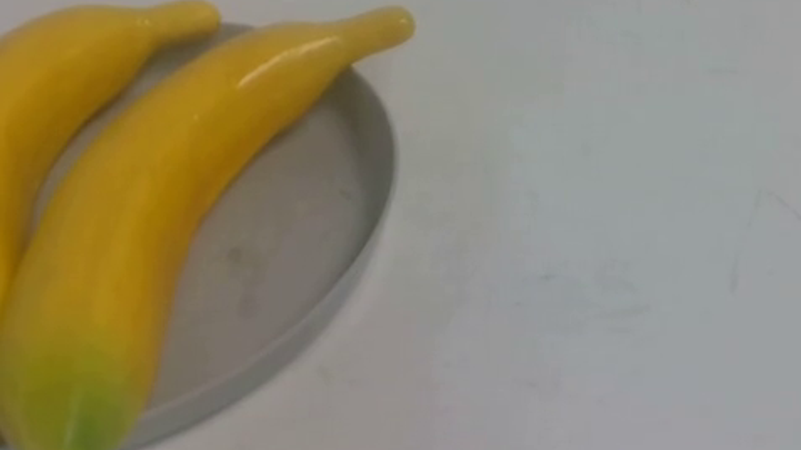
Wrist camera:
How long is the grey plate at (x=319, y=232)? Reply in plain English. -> In real life, the grey plate at (x=319, y=232) is about 5.4 inches long.
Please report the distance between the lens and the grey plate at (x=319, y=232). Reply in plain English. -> The camera sees the grey plate at (x=319, y=232) at a depth of 13.0 inches.
